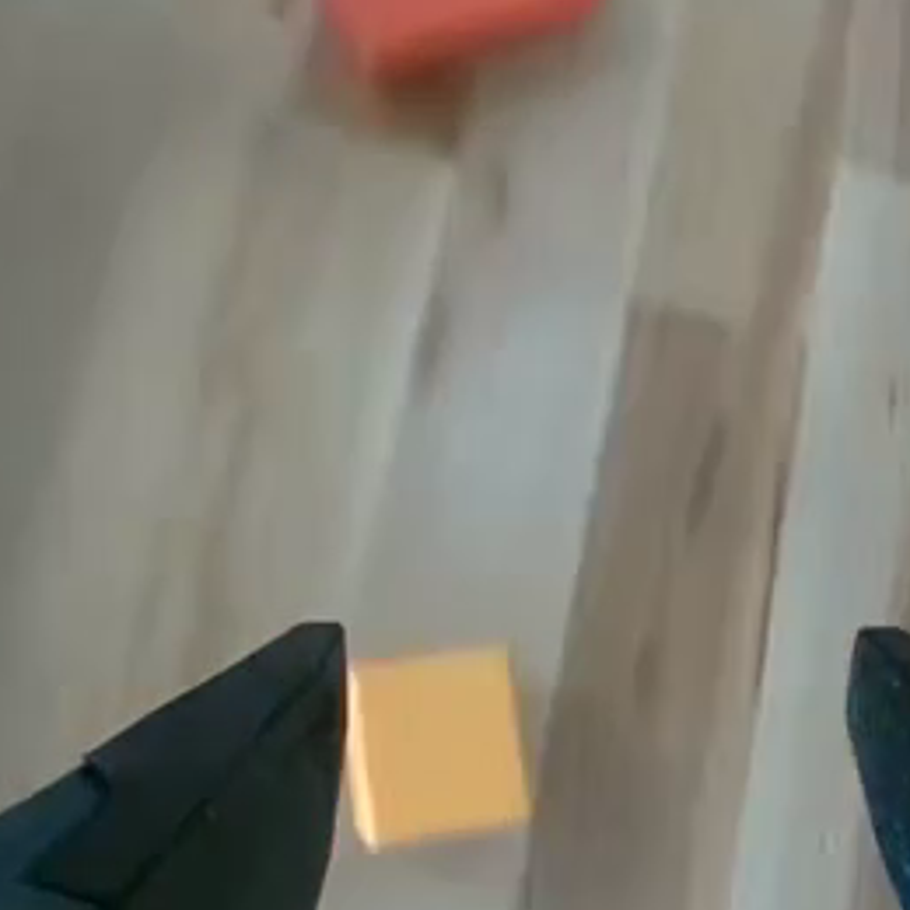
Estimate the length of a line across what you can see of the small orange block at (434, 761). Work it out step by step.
Real span ≈ 3.2 cm
Endpoints: (423, 655), (443, 843)
Apparent span = √((443 − 423)² + (843 − 655)²) = 189 px
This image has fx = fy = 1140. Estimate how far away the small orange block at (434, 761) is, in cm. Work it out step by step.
Distance from the camera = focal length × real span / apparent span = 1140 × 3.2 / 189 = 19.3 cm
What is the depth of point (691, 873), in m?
0.227
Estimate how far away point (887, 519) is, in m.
0.253
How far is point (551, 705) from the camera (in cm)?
22.8
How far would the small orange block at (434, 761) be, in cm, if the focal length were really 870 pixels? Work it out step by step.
Distance from the camera = focal length × real span / apparent span = 870 × 3.2 / 189 = 14.7 cm
